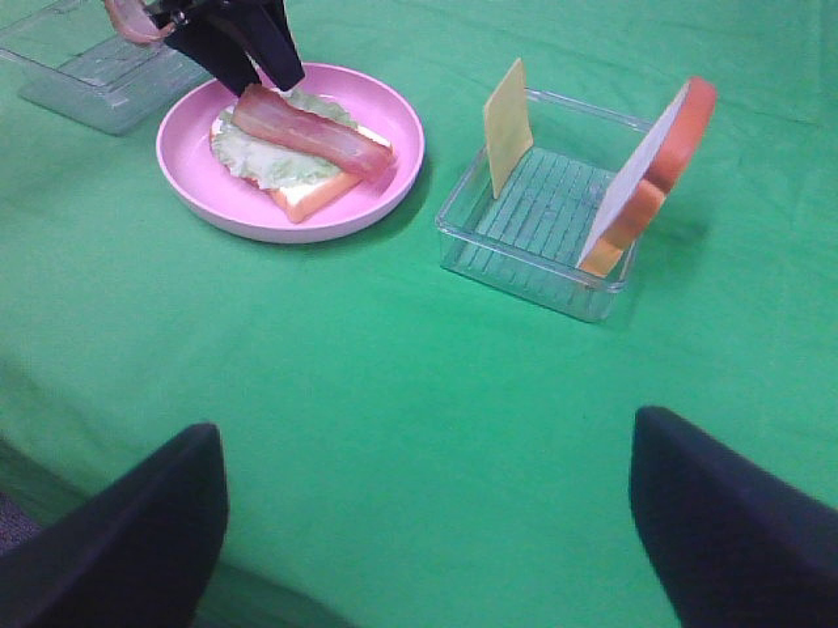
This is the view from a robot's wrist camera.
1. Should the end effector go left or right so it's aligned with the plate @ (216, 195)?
left
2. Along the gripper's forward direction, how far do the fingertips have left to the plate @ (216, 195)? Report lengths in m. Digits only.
0.392
